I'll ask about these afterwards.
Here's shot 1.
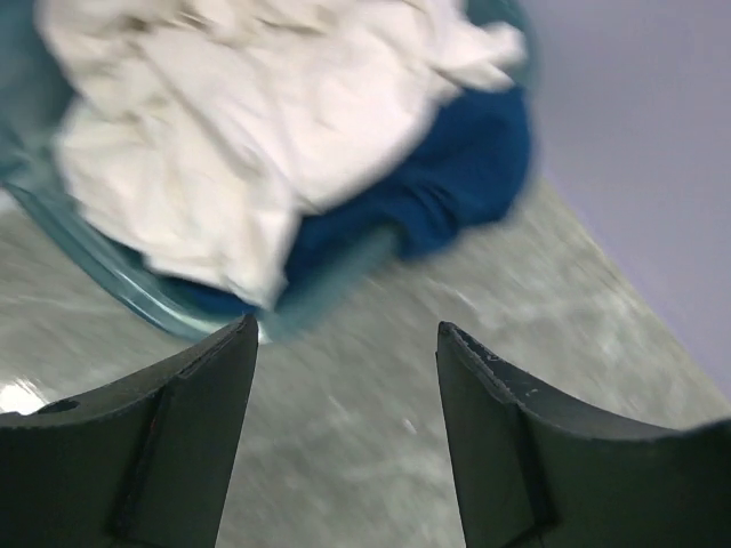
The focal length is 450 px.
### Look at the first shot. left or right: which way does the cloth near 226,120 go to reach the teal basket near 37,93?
Left.

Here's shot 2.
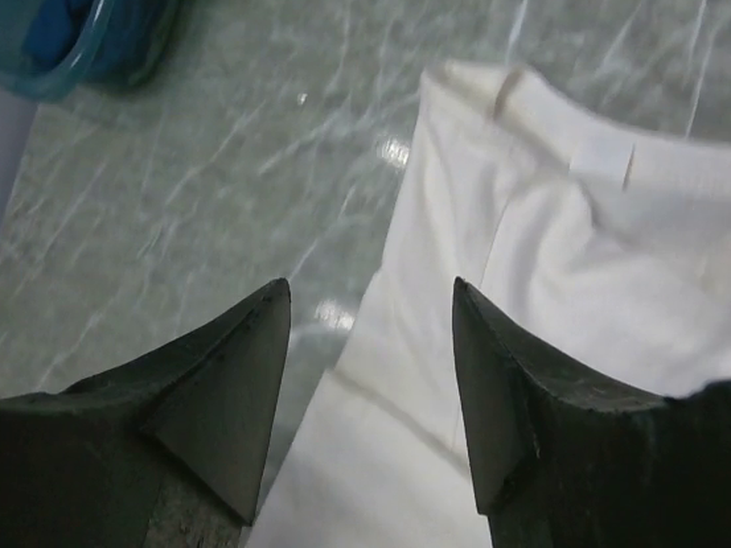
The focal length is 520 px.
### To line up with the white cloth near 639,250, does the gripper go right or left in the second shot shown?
Right.

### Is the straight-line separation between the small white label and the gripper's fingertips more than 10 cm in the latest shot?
Yes.

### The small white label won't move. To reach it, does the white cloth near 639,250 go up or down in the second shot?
Up.

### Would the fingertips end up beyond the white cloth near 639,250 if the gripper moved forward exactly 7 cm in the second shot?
No.

